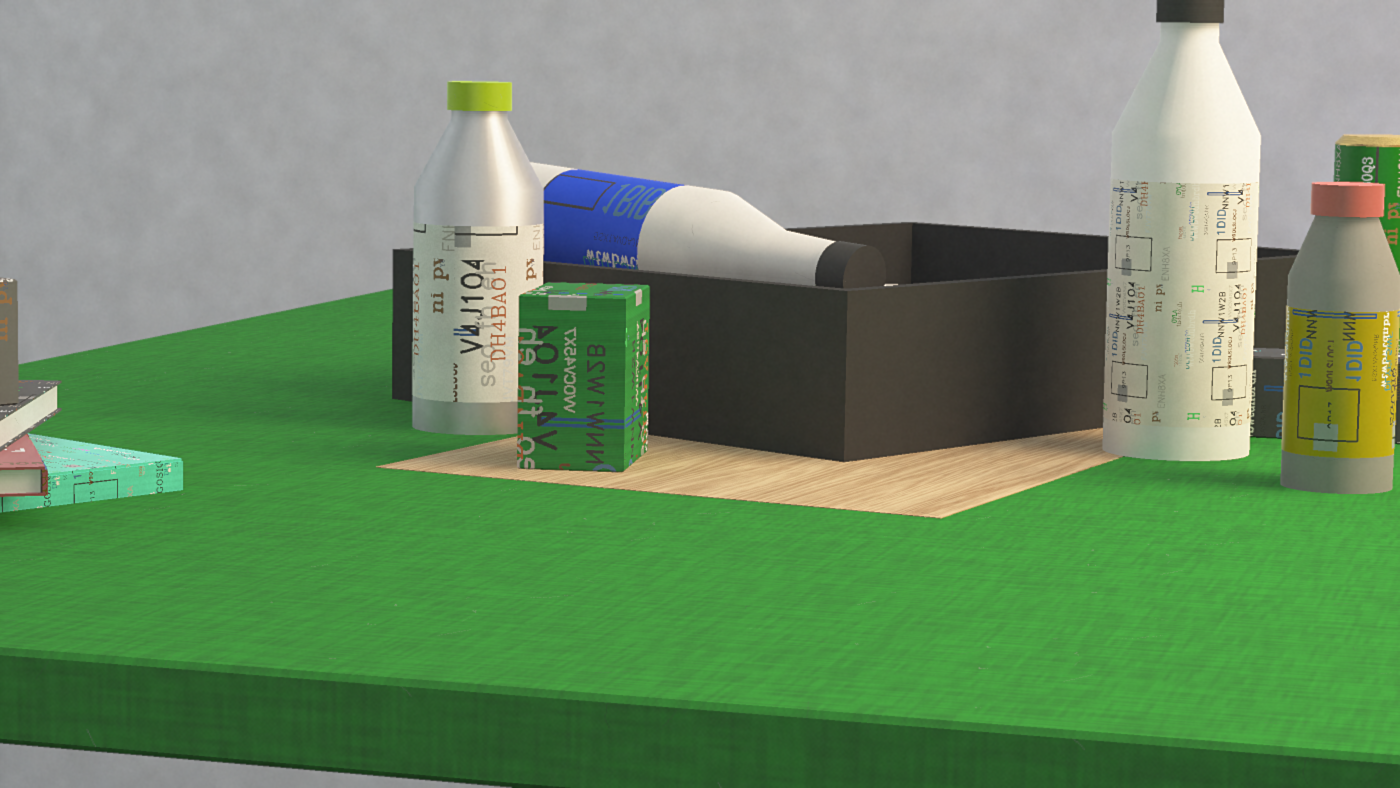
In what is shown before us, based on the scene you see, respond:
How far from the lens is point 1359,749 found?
0.863m

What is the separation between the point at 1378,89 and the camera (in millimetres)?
3769

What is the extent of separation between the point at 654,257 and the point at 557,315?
0.165m

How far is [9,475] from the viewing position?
1187 mm

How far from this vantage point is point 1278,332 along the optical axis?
164.2cm

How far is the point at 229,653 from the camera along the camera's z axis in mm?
967

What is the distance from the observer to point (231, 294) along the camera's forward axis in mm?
4368

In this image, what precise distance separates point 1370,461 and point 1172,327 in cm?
12.4

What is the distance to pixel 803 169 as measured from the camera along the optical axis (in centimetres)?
404.4

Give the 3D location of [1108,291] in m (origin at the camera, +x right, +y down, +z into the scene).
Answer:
(0.184, -0.046, 1.450)

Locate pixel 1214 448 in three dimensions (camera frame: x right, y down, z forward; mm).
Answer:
(228, 24, 1430)

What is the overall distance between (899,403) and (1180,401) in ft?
0.407

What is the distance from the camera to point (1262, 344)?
1633 mm

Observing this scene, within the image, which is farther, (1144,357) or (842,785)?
(1144,357)

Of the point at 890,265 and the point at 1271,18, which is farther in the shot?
the point at 1271,18

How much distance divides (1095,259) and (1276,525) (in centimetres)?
55.4

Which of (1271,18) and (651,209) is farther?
(1271,18)
